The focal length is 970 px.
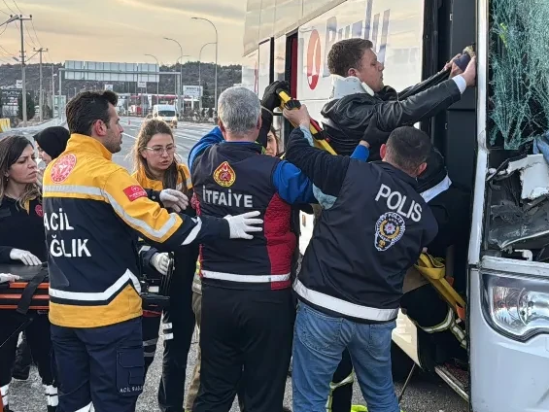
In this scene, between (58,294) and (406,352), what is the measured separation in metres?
1.95

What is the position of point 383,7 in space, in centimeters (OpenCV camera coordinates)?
(62, -114, 552)

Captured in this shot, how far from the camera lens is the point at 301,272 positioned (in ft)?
14.3

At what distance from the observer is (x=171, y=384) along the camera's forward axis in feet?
18.1

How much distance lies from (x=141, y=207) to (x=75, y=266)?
0.37 metres

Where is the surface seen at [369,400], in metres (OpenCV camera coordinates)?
(0.43, 0.88, 4.39)

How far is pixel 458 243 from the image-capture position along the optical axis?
4648mm

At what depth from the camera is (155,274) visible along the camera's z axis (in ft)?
16.4

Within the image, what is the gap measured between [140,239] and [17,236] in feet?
2.87

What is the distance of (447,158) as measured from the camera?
15.6 ft

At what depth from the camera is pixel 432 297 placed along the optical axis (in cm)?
477

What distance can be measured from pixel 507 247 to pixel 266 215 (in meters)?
1.08

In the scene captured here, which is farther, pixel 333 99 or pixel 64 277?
pixel 333 99

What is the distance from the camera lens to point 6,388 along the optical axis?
5.79 m

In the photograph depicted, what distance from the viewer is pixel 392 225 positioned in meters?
4.15

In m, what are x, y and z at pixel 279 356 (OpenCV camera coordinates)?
(0.02, 0.68, 4.40)

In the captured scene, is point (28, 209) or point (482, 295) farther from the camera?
point (28, 209)

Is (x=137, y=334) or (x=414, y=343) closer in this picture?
(x=137, y=334)

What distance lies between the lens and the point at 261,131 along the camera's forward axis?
5508mm

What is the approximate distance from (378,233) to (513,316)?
25.9 inches

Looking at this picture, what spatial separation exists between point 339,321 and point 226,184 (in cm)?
82
